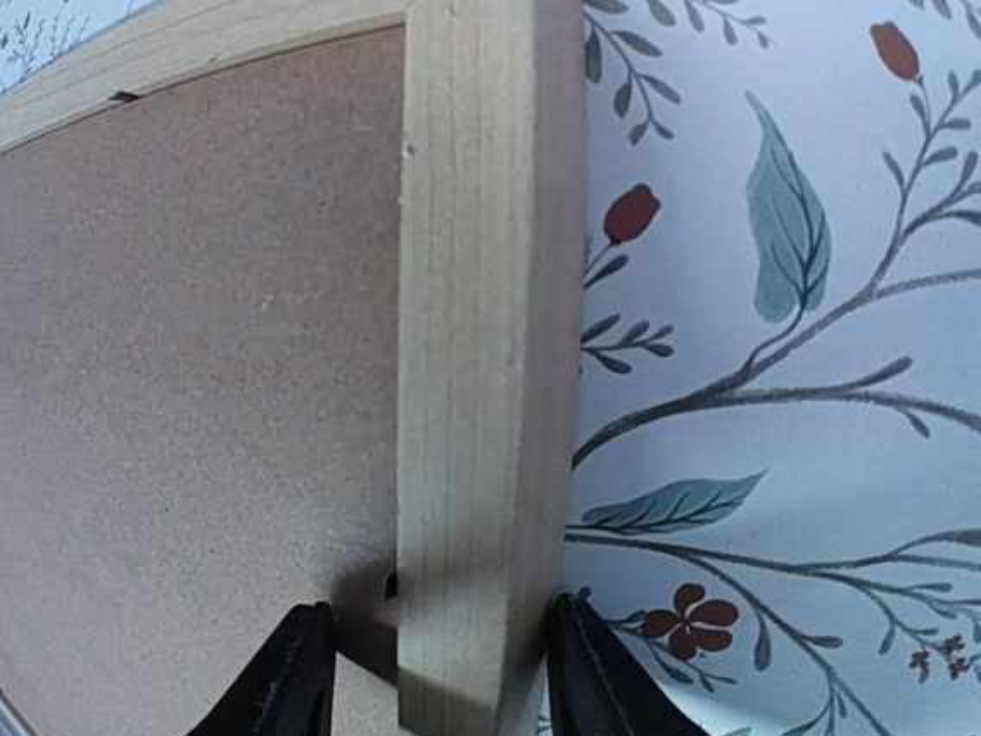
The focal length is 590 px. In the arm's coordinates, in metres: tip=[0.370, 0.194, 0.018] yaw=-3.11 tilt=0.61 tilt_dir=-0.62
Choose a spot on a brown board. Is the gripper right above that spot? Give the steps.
Brown board: pixel (145, 306)
Spot straight below the gripper: (438, 630)
Error right in the image ≈ -0.069 m
Error up in the image ≈ 0.056 m
Image right, in the arm's axes = (cos(yaw), sin(yaw)) = (cos(-3.11), sin(-3.11)) = (-1.000, -0.032)
Image up, in the arm's axes = (-sin(yaw), cos(yaw)) = (0.032, -1.000)
Move = error right × image right + error up × image up = -0.069 × (-1.000, -0.032) + 0.056 × (0.032, -1.000) = (0.071, -0.054) m
Goal = tip + move = (0.370, 0.194) + (0.071, -0.054) = (0.441, 0.140) m
Length of the move = √(0.071² + (-0.054)²) = 0.089 m
Lined up (within 0.02 m)? 0.089 ≥ 0.02, so no
